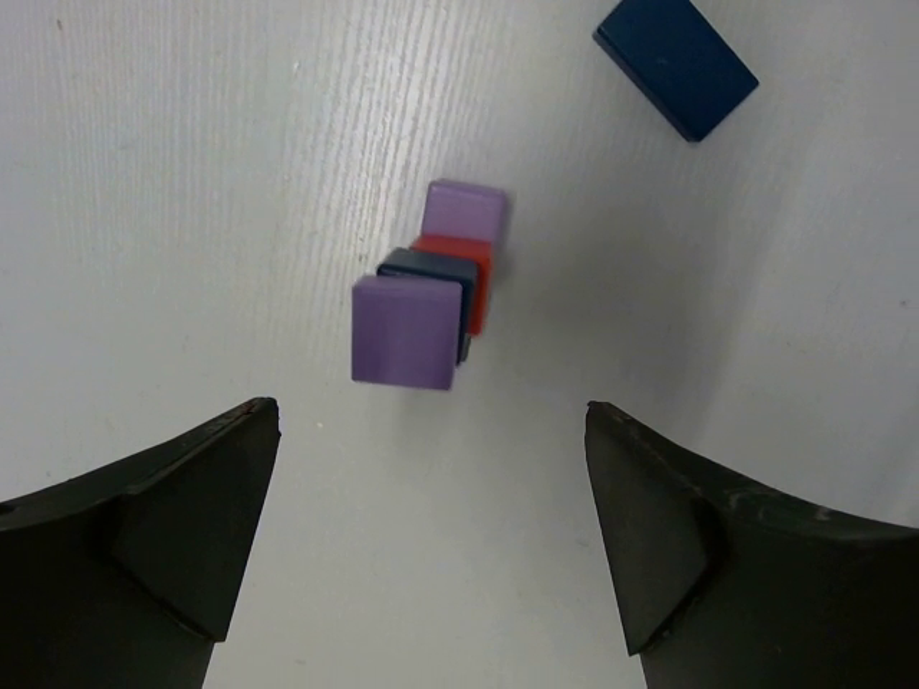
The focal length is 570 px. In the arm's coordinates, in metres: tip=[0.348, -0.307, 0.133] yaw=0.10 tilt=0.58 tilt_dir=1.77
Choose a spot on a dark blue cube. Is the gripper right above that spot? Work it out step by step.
Dark blue cube: at (662, 42)
Spot straight below the gripper: (434, 390)
Offset right in the image ≈ 0.078 m
Offset up in the image ≈ 0.108 m
Image right, in the arm's axes = (cos(yaw), sin(yaw)) = (cos(0.10), sin(0.10)) = (0.995, 0.100)
Image up, in the arm's axes = (-sin(yaw), cos(yaw)) = (-0.100, 0.995)
Move = offset right · image right + offset up · image up = 0.078 · (0.995, 0.100) + 0.108 · (-0.100, 0.995) = (0.067, 0.115) m
New position = tip + move = (0.348, -0.307) + (0.067, 0.115) = (0.415, -0.192) m
Length of the move = √(0.067² + 0.115²) = 0.133 m
Lined up (within 0.02 m)? 0.133 ≥ 0.02, so no
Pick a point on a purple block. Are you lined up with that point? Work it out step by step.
Purple block: at (404, 316)
Spot straight below the gripper: (434, 390)
Offset right in the image ≈ -0.008 m
Offset up in the image ≈ 0.022 m
Image right, in the arm's axes = (cos(yaw), sin(yaw)) = (cos(0.10), sin(0.10)) = (0.995, 0.100)
Image up, in the arm's axes = (-sin(yaw), cos(yaw)) = (-0.100, 0.995)
Move = offset right · image right + offset up · image up = -0.008 · (0.995, 0.100) + 0.022 · (-0.100, 0.995) = (-0.010, 0.021) m
New position = tip + move = (0.348, -0.307) + (-0.010, 0.021) = (0.338, -0.286) m
Length of the move = √((-0.010)² + 0.021²) = 0.023 m
Lined up (within 0.02 m)? 0.023 ≥ 0.02, so no
